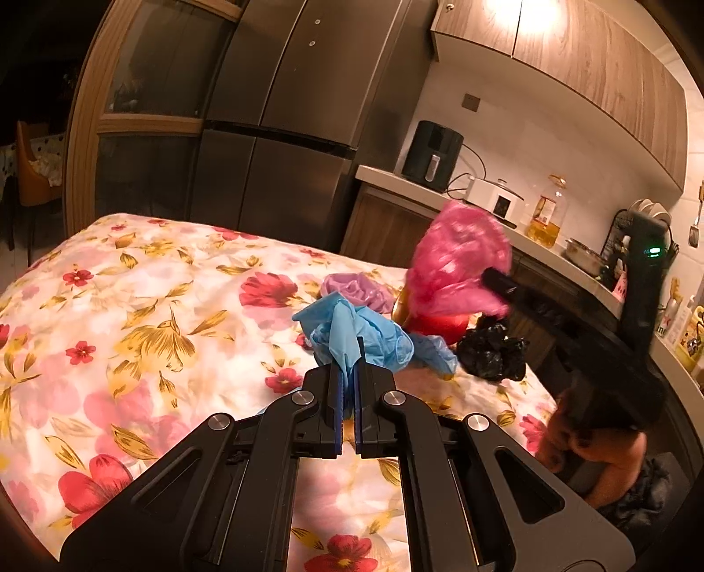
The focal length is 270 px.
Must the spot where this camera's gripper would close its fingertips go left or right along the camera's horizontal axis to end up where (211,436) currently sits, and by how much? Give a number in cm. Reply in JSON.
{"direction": "left", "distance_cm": 3.8}

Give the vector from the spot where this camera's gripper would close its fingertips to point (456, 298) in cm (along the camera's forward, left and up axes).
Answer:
(7.0, -8.6, 2.0)

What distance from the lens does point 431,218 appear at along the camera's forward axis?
2.775ft

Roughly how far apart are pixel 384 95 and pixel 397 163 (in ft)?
1.826

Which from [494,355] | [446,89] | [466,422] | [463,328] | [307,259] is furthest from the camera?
[446,89]

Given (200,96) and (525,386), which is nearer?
(525,386)

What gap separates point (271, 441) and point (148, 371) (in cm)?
15.5

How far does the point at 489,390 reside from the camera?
0.265 meters

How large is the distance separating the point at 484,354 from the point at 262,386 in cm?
23.5

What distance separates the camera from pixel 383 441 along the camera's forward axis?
68mm

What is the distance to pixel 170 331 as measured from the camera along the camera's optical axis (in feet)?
0.626

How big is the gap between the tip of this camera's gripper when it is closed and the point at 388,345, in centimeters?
2.2

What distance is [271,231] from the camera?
36.19 inches

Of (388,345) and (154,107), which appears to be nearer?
(388,345)

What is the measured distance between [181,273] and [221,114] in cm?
93.3

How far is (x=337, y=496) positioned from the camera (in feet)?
0.419

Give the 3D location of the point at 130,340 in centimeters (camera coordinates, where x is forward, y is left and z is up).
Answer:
(16.0, 17.8, -4.9)

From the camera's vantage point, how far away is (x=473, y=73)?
99.6cm

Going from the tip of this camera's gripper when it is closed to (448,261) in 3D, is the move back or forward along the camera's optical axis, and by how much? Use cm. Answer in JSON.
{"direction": "forward", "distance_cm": 7.3}

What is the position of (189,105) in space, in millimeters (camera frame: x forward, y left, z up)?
(857, 719, 790)

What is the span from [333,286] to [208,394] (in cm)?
18.9

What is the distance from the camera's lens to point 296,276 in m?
0.353

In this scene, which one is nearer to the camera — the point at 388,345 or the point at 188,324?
the point at 388,345

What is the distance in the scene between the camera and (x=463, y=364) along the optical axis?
289 mm

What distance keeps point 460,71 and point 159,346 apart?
1.633 m

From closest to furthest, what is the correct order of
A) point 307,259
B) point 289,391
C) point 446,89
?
point 289,391 → point 307,259 → point 446,89

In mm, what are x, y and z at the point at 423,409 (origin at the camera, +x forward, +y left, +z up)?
(74, -23, -40)
